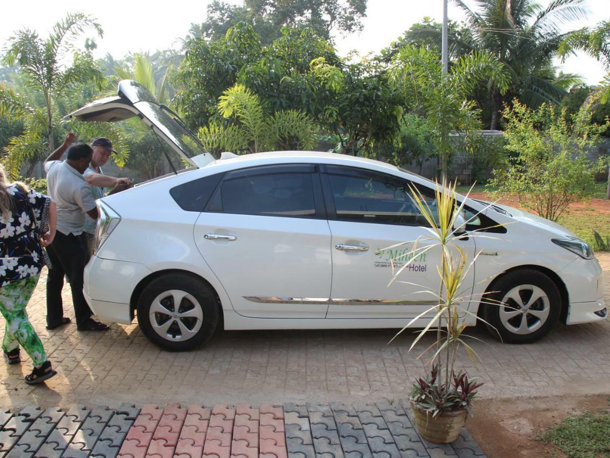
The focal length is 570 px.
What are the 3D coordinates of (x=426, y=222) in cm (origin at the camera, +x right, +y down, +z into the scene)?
(109, -6, 512)

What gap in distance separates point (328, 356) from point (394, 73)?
6.53 metres

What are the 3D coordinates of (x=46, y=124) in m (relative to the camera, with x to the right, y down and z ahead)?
(-5.15, -2.09, 11.32)

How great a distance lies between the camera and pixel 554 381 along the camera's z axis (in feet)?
14.9

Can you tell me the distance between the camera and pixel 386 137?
36.6 ft

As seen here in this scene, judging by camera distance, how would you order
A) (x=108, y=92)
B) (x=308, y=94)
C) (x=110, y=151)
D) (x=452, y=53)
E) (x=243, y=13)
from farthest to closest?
(x=243, y=13) → (x=452, y=53) → (x=108, y=92) → (x=308, y=94) → (x=110, y=151)

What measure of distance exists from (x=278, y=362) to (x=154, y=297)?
3.99 feet

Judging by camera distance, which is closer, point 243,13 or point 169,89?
point 243,13

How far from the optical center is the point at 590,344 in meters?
5.37

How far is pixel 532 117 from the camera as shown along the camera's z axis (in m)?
10.9

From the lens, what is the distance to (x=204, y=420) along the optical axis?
3857 mm

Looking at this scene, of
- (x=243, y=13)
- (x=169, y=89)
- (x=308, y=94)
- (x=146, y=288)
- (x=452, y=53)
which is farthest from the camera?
(x=169, y=89)

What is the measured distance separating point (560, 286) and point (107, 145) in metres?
4.78

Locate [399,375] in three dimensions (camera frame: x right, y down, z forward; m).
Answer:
(0.77, 1.19, 4.66)

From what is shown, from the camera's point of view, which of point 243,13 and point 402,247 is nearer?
point 402,247

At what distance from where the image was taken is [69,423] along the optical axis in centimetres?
380

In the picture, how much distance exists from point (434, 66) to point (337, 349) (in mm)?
6406

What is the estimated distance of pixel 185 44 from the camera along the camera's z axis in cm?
1092

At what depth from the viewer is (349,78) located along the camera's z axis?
410 inches

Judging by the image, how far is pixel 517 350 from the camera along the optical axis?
5137 millimetres

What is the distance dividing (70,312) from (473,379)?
15.1ft

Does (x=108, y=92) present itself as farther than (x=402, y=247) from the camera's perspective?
Yes

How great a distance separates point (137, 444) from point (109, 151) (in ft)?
11.7
